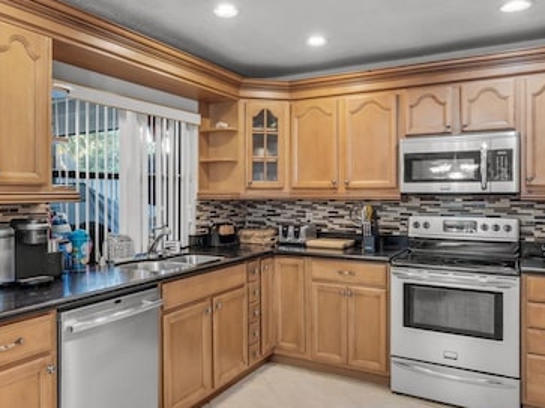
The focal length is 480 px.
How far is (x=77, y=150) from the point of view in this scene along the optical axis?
297 cm

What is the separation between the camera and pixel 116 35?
272cm

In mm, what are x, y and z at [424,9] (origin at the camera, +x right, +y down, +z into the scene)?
(898, -1156, 2924)

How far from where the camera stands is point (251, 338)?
141 inches

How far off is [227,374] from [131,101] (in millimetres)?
1994

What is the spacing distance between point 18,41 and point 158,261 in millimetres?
1754

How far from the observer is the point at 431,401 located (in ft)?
10.5

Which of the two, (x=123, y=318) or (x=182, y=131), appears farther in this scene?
(x=182, y=131)

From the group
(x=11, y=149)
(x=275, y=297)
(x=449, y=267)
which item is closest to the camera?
(x=11, y=149)

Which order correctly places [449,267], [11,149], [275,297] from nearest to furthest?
1. [11,149]
2. [449,267]
3. [275,297]

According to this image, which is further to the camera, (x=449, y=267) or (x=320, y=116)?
(x=320, y=116)

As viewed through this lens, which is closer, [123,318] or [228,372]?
[123,318]

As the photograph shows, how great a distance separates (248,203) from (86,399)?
269cm

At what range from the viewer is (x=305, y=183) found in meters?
4.03

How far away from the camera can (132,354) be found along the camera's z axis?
2.41 m

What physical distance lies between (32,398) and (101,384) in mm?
362

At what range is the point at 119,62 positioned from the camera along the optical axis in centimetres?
283

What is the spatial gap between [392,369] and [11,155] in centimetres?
273

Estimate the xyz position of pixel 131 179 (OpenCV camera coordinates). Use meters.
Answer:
(-1.01, -0.18, 3.39)

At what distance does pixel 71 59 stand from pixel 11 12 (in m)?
0.59

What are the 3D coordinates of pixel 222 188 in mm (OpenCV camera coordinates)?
(-429, -133, 4105)

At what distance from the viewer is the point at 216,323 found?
10.3 ft

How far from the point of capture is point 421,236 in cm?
385
